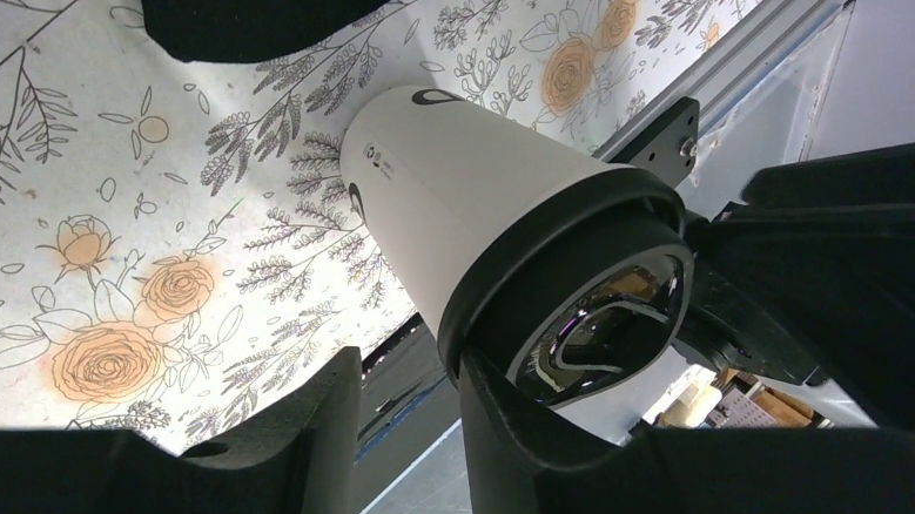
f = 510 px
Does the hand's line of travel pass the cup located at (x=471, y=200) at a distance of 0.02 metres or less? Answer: Nope
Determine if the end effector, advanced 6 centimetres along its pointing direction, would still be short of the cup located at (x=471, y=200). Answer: Nope
